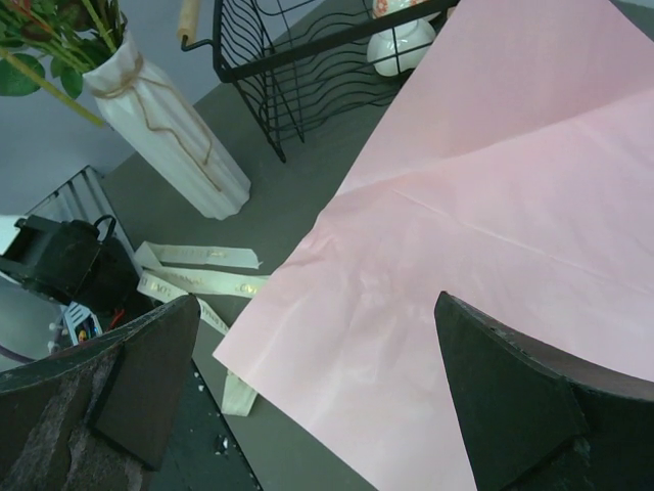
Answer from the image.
**How far left or right should I steer the arm to line up with the vase at (139, 101)? Answer in millimeters.**
left by 179

**Can you confirm the pink paper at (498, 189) lies to the right of the end effector? True or false?**
True

**Guess how far the vase at (139, 101) is from the lens. Answer in millimeters. Digits only.**
389

**What's the approach distance from the fingertips to the pink paper? Answer in millimeters. Digits only.**
252

